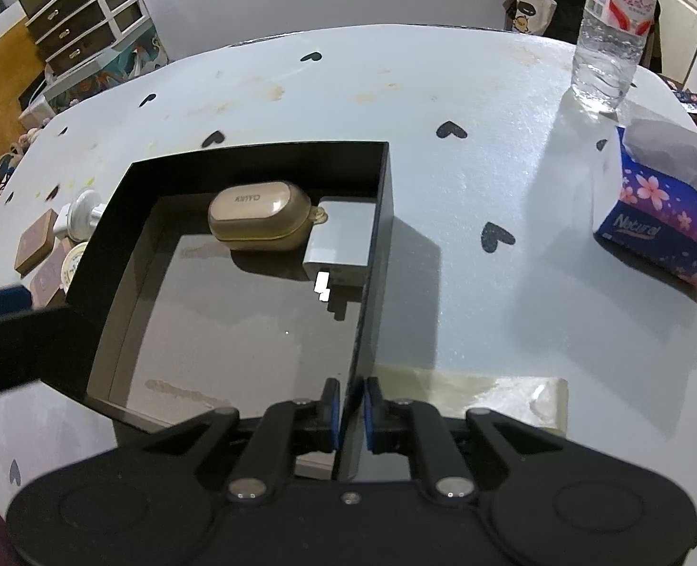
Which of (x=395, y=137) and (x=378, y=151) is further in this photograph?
(x=395, y=137)

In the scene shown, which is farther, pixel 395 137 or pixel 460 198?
pixel 395 137

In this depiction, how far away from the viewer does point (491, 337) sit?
0.195 metres

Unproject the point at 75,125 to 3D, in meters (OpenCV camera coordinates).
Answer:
(-0.498, -0.294, 0.453)

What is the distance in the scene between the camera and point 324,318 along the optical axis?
214 mm

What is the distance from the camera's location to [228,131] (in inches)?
12.74

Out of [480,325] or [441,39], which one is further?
[441,39]

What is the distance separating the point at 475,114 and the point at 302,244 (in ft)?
0.675

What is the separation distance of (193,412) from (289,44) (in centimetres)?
45.8

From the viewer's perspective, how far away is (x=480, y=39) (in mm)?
355

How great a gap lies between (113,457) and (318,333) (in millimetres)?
159

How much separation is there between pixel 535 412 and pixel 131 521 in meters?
0.181

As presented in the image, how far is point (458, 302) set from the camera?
0.682 feet

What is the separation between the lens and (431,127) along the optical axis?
11.07 inches

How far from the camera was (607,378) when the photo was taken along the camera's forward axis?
0.169 m

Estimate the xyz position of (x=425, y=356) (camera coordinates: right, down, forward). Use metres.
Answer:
(0.044, 0.042, 0.196)

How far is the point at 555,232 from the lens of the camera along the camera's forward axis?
0.219 m

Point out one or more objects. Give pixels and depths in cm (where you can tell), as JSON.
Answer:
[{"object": "charger", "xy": [341, 250], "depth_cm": 20.2}, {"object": "tissue box", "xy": [665, 216]}, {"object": "case", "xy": [261, 216], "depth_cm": 20.4}, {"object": "water bottle", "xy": [607, 40]}]
